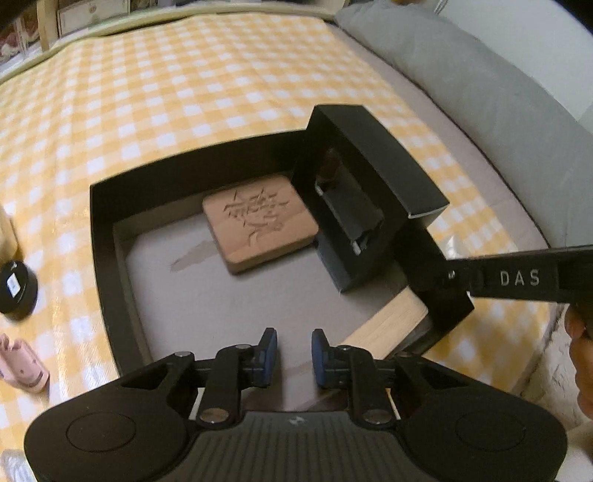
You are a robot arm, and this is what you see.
> Work out how far the brown carved tile at (259,226) is from the camera's viewpoint. (Unit: centimeters) Just the number.
20.0
> Which one is closer up, the shallow black tray at (111,267) or the spot at pixel (323,326)?
shallow black tray at (111,267)
> What depth does the camera see the pale wooden block at (389,319) at? (Unit: centimeters) Just the number.
16.5
